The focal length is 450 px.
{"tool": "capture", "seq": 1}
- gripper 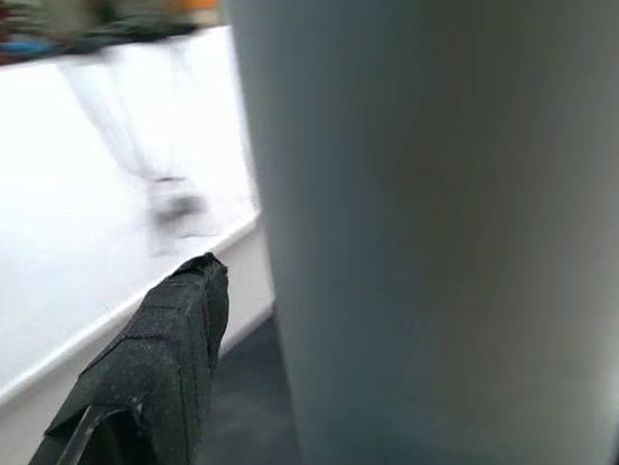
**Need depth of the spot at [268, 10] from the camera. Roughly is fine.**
0.05 m

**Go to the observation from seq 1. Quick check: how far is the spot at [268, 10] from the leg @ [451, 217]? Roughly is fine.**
0.03 m

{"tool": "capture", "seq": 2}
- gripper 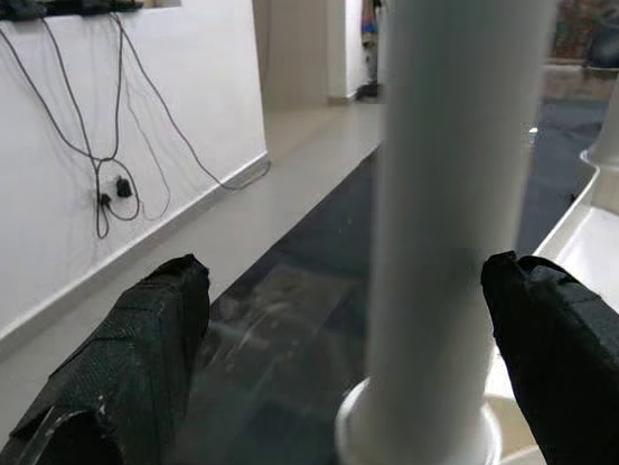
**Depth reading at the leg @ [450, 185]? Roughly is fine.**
0.10 m

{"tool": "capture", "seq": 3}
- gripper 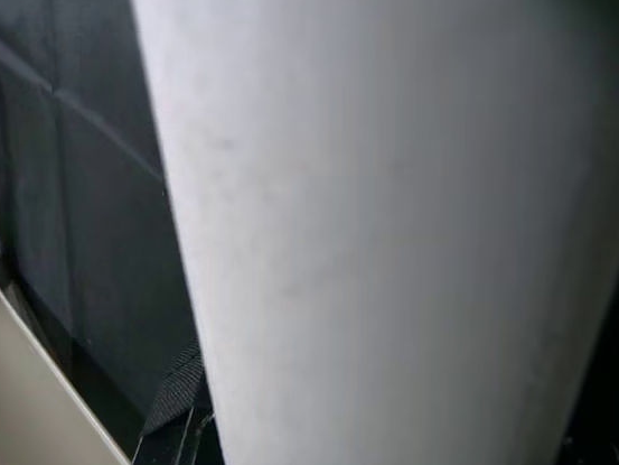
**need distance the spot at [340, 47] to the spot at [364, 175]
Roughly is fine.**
0.02 m

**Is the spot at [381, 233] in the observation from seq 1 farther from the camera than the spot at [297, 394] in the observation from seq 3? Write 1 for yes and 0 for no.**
0

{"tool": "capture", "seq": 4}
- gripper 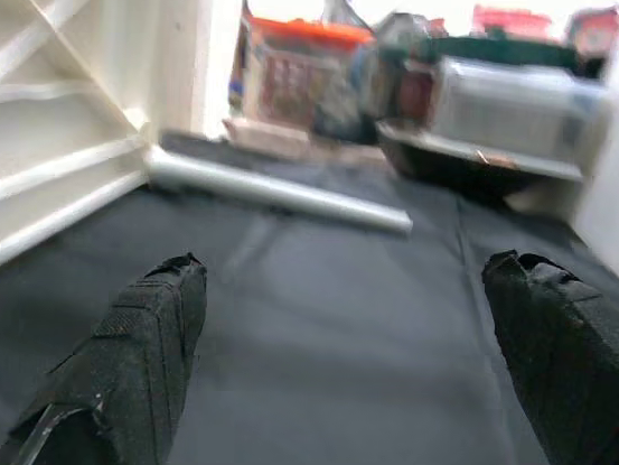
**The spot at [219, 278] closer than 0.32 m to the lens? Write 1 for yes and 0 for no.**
0

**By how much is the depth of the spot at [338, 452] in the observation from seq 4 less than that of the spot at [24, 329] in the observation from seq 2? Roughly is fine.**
0.97 m

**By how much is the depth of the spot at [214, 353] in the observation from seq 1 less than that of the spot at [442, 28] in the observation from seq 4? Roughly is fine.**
1.07 m

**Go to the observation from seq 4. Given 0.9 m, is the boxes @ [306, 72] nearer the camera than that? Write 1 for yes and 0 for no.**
0

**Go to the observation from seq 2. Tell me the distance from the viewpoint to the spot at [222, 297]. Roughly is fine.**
0.29 m

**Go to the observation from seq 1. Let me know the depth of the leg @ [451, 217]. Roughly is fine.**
0.05 m

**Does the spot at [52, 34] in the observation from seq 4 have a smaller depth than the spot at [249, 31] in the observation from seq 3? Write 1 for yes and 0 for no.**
0

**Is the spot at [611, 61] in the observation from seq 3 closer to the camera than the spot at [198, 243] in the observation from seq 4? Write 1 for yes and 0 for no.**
1

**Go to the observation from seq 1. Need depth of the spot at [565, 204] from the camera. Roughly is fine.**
0.05 m

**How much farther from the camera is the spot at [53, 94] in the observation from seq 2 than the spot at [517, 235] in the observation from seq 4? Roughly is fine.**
0.50 m

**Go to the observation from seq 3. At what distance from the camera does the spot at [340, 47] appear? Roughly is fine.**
0.06 m

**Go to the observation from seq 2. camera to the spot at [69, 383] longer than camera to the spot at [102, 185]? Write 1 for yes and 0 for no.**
0

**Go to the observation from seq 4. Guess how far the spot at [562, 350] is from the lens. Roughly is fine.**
0.08 m

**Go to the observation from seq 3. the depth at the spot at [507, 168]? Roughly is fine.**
0.07 m

